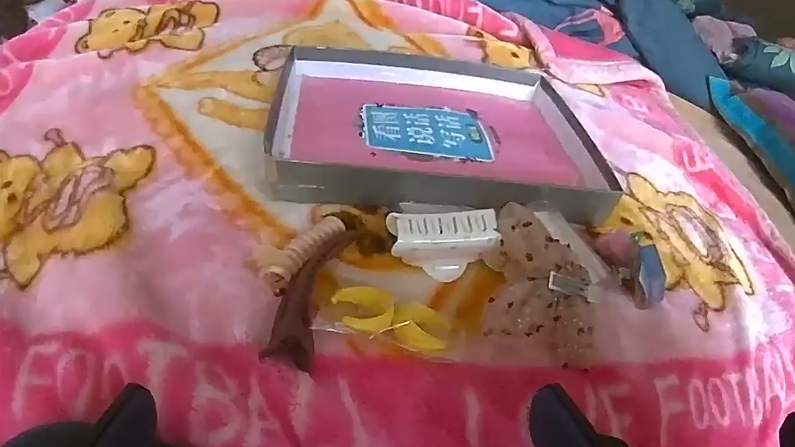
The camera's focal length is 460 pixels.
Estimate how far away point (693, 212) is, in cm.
38.4
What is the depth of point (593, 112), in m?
0.48
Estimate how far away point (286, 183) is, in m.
0.34
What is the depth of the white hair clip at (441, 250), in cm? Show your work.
True span ≈ 4.9 cm
Edge pixels: (439, 282), (444, 210)
Span in pixels = √((444 - 439)² + (282 - 210)²) = 72 px
Distance from the camera = focal length × true span / span in pixels = 460 × 4.9 / 72 = 31.3 cm
